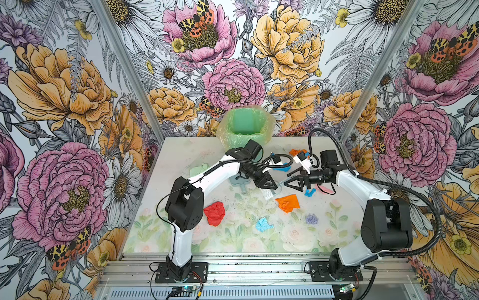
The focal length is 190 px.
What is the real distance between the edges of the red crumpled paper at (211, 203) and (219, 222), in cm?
9.6
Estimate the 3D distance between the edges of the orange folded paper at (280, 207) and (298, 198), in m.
0.109
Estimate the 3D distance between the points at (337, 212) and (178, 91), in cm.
102.1
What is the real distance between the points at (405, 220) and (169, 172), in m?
1.009
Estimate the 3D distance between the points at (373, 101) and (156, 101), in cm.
116.2
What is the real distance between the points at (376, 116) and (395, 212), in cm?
65.3
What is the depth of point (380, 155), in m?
0.949
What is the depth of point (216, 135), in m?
0.897
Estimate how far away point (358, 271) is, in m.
0.755
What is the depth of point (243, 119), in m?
1.024
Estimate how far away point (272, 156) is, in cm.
75.3
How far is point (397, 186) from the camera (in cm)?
49.7
